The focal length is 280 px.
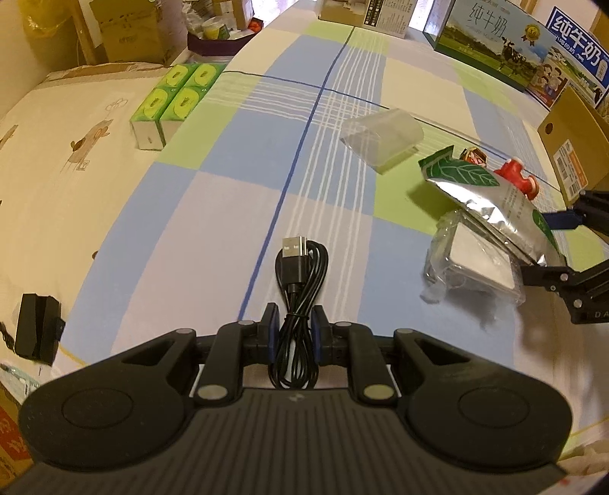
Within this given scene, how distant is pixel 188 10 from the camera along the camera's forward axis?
2.246ft

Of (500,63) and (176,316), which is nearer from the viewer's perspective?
(176,316)

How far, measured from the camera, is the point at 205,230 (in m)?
0.197

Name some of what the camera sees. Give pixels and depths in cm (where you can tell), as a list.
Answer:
- pouch (491,198): 18.7 cm
- coiled black USB cable (300,274)
- brown cardboard box (574,144)
- clear plastic bag (382,131)
- black charger (36,329)
- checked bedsheet (213,213): 20.5 cm

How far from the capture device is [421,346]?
3.38 inches

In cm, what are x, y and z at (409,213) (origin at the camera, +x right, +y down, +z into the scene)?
(9.5, -2.5, 22.7)

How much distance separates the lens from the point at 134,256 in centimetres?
18.0

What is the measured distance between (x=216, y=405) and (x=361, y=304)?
142mm

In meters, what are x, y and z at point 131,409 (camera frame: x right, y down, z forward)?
(-0.037, 0.037, 0.047)

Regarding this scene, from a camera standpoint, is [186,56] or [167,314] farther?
[186,56]

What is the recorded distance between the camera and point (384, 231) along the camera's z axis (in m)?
0.215

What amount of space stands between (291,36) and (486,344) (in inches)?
19.05

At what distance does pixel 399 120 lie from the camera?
0.246m

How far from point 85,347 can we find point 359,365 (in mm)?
180

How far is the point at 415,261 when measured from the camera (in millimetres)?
204

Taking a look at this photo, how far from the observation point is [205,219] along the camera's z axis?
20.1 cm

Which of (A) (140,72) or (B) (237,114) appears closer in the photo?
(B) (237,114)

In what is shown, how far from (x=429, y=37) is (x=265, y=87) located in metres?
0.477
